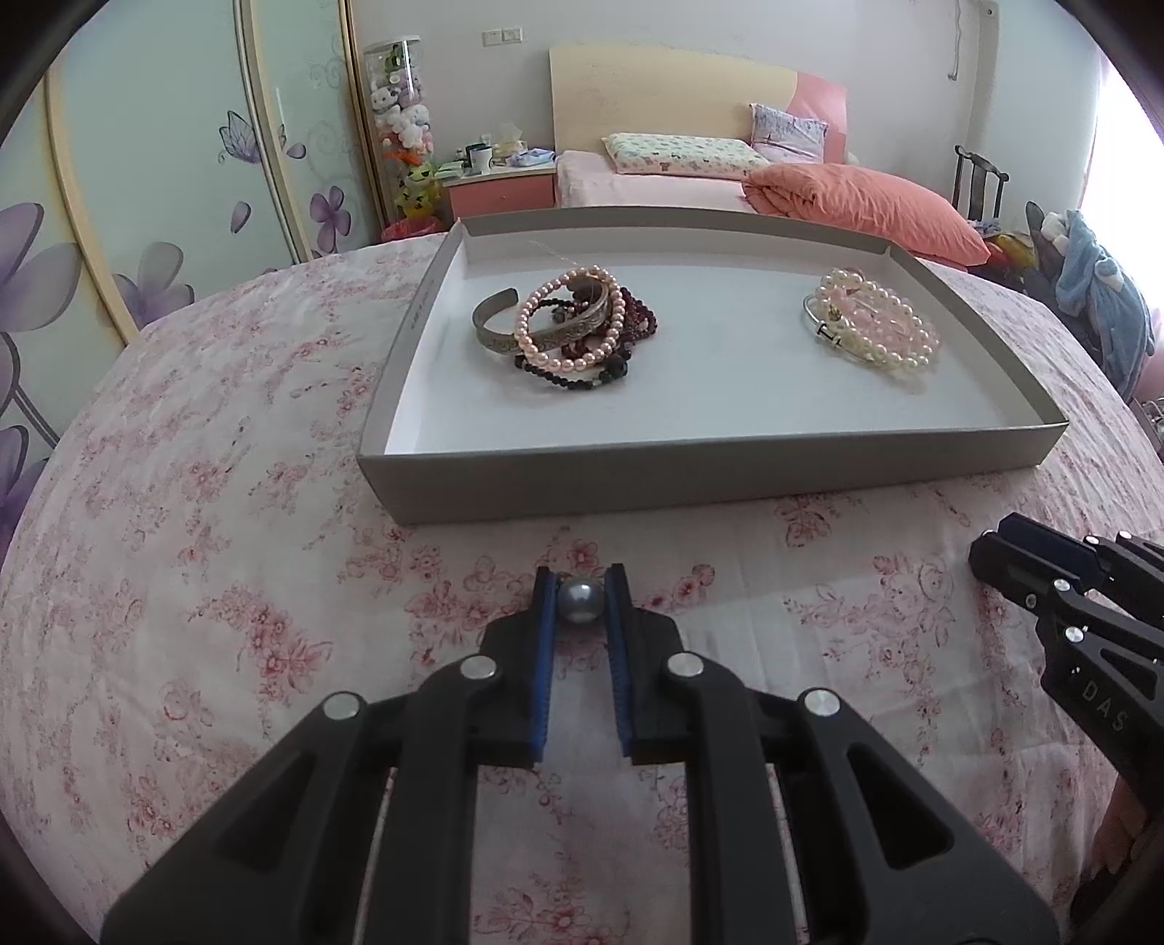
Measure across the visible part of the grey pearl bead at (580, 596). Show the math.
Real span ≈ 1.3 cm
Edges: (580, 577), (580, 624)
Span in the image = 624 - 577 = 47 px
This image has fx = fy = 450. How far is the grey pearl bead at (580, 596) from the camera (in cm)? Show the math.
Distance from the camera = focal length · real span / span in the image = 450 · 1.3 / 47 = 12.4 cm
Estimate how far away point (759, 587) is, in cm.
12.6
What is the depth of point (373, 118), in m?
1.333
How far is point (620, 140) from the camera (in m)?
1.453
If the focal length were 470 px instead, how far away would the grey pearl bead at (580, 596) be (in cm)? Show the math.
Distance from the camera = focal length · real span / span in the image = 470 · 1.3 / 47 = 13.0 cm
